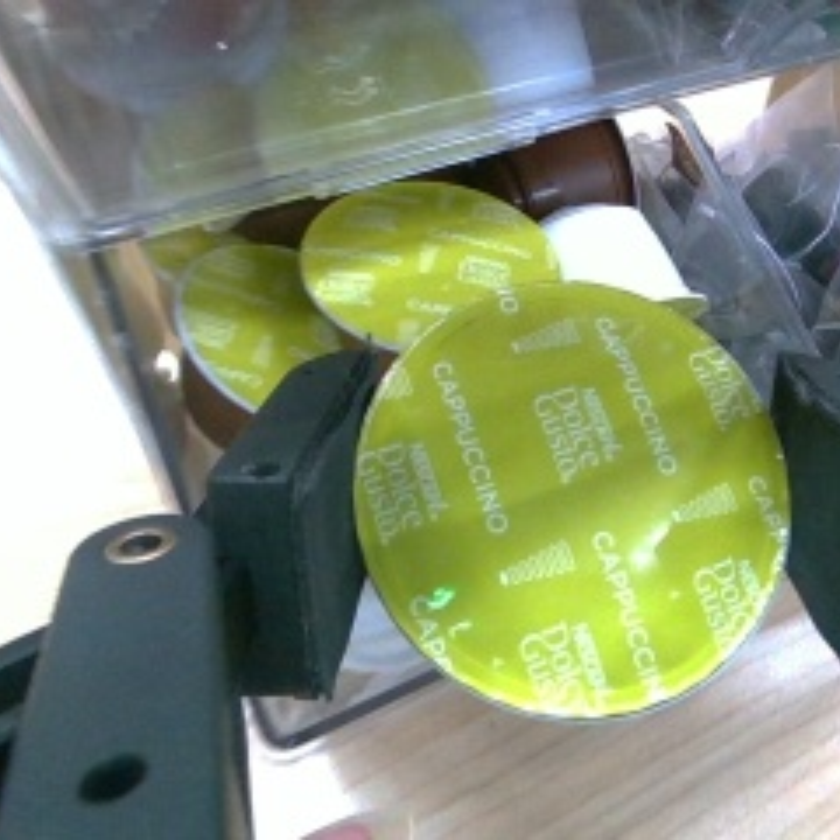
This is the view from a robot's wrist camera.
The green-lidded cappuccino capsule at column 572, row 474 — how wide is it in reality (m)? around 0.048 m
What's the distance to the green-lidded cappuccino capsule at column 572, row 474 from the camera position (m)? around 0.082 m
